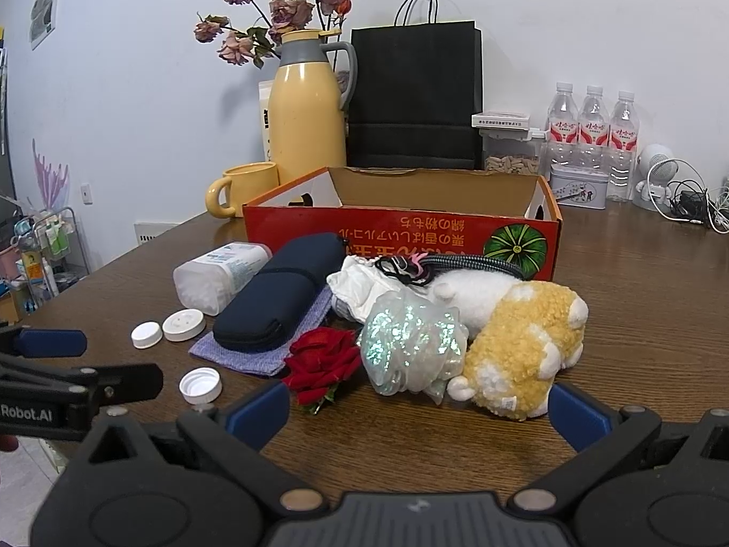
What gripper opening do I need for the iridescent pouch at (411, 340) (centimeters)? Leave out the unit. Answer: 6.1
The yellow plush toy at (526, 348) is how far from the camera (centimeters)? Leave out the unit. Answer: 20.9
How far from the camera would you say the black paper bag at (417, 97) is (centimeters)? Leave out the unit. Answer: 68.4
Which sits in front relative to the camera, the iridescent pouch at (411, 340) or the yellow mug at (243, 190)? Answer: iridescent pouch
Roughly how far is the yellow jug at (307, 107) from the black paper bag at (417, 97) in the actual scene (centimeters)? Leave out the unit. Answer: 20.8
